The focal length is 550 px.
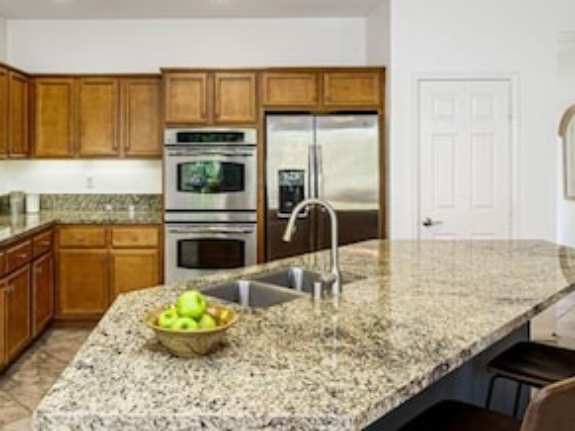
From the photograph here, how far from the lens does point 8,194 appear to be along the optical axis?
15.6 ft

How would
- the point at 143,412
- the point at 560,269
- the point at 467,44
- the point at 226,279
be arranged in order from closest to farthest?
the point at 143,412, the point at 226,279, the point at 560,269, the point at 467,44

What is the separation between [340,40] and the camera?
514 centimetres

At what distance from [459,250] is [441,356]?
1.78m

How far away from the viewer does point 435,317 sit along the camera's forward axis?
201 cm

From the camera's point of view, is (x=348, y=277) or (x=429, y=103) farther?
(x=429, y=103)

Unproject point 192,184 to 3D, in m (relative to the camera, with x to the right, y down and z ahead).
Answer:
(-0.81, -0.26, 4.53)

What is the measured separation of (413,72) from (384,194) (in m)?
1.00

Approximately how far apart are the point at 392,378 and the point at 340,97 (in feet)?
11.1

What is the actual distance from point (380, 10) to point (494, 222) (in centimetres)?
196

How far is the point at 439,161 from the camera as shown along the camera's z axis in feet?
15.2

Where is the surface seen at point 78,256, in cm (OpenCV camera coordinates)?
(-178, 34, 451)

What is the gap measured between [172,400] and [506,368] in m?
1.66

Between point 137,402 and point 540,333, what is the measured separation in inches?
175

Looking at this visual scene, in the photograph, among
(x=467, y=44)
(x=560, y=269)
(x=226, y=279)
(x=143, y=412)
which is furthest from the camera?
(x=467, y=44)

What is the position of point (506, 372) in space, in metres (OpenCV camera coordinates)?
(0.85, 0.61, 2.45)

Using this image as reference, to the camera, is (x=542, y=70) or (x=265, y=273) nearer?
(x=265, y=273)

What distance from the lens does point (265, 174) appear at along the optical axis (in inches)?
180

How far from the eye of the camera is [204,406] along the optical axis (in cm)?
125

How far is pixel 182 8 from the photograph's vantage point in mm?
4613

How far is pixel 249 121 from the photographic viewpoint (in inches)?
180

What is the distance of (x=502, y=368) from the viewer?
2.47 meters

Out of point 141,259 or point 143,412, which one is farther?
point 141,259
